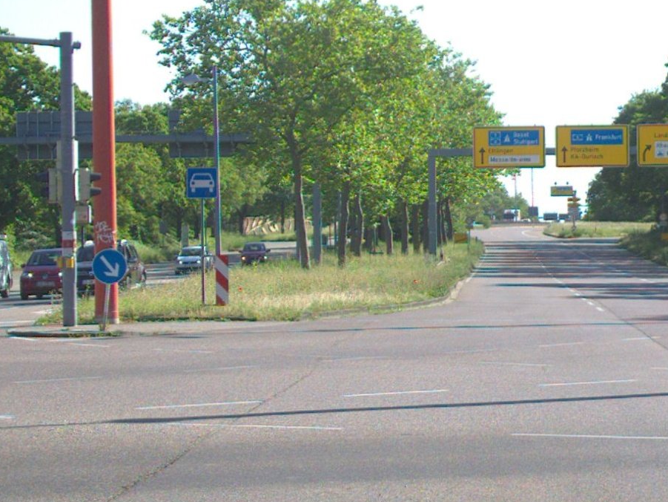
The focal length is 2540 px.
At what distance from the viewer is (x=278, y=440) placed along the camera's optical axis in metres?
19.7

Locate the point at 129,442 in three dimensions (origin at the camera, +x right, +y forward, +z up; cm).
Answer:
(-157, 1966, -146)

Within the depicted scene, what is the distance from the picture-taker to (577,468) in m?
17.5

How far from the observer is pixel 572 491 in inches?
622

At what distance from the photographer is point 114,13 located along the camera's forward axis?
48.4m

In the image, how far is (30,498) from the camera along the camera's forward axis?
1543 centimetres

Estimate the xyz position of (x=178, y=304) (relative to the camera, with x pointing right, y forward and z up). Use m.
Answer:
(-3.04, 49.87, -1.04)

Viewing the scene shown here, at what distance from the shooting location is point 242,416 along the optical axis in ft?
73.3

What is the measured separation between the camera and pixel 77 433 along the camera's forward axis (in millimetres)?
20404

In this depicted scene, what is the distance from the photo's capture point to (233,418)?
2224cm

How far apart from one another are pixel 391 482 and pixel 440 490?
54 centimetres

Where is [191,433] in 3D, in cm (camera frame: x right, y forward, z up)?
(-114, 2046, -145)

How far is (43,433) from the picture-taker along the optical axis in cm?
2036

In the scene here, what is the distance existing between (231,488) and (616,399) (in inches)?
376
